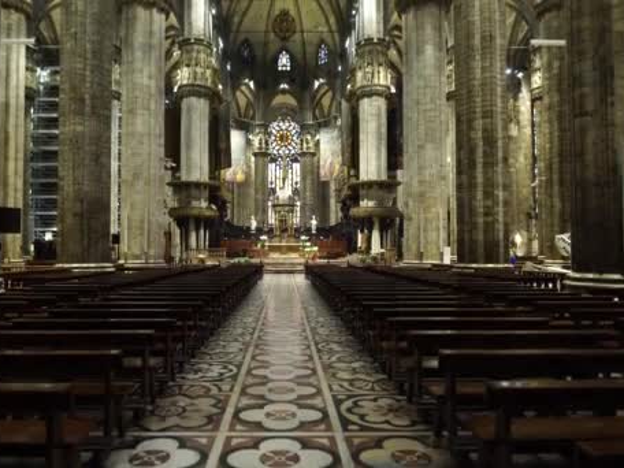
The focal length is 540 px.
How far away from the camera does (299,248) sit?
38187 millimetres

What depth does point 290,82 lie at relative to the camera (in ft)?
193

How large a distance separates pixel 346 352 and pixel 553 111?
707 inches

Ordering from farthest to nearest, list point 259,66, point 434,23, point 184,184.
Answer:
point 259,66 → point 184,184 → point 434,23

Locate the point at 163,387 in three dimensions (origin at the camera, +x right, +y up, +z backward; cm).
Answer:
(-135, -140, -487)

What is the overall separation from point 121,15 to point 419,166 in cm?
1568

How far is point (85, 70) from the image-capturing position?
16.4 m

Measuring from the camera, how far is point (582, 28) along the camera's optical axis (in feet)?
31.8

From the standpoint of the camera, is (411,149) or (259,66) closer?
(411,149)

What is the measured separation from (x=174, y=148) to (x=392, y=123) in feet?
52.2

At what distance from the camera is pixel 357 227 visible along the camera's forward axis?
1497 inches

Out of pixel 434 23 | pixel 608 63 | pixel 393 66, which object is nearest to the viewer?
pixel 608 63

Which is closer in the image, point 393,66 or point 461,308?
point 461,308

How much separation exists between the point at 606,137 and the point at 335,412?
7.50 metres

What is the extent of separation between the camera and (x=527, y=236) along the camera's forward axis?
32.3 m

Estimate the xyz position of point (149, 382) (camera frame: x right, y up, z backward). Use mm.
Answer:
(-1304, -1193, -4293)

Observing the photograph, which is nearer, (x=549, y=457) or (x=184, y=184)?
(x=549, y=457)

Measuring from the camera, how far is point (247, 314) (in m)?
11.5

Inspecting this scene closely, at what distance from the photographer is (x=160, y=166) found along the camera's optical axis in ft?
83.4

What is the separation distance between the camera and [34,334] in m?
3.47

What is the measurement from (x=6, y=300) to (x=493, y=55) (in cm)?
1482

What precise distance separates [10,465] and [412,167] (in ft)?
78.8

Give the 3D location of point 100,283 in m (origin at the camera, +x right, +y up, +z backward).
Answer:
(-3.93, -0.93, -9.88)
